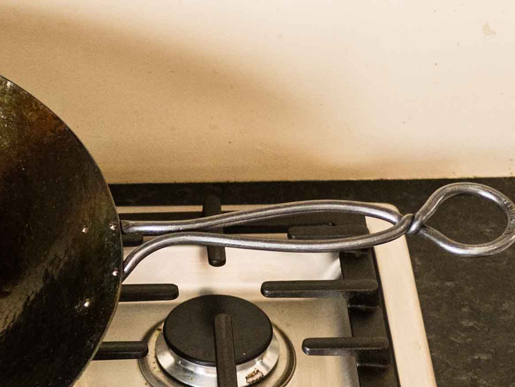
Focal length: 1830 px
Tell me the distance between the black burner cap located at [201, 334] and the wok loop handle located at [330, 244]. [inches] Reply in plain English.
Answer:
Straight-line distance, the black burner cap located at [201, 334] to the wok loop handle located at [330, 244]: 6.0 inches.
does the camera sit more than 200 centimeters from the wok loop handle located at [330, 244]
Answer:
No.
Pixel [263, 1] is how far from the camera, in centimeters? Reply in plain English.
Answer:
Pixel [263, 1] is at a depth of 123.9 centimeters.
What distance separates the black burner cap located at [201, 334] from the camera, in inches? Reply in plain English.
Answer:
The depth of the black burner cap located at [201, 334] is 48.2 inches.
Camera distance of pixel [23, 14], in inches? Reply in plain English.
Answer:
From where the picture was taken, pixel [23, 14] is about 49.4 inches away.
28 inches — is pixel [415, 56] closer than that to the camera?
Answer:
No.
